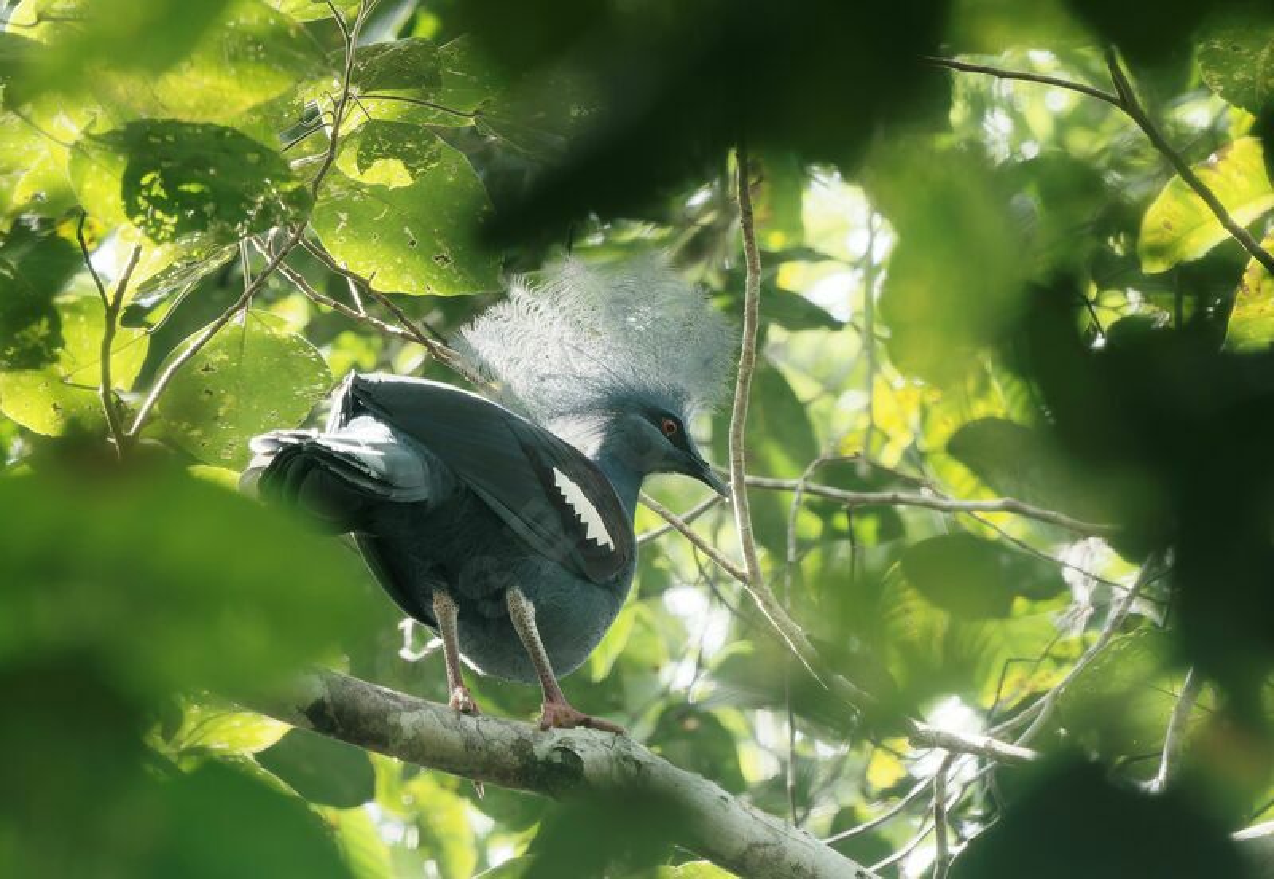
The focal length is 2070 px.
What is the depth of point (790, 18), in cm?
66.0
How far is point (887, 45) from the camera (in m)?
0.662
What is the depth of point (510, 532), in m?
1.425
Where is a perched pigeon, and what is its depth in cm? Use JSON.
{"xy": [516, 468], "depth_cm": 140.7}
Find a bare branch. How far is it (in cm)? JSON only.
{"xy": [932, 502], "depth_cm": 138.8}
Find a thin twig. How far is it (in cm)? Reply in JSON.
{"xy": [746, 378], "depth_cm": 128.2}
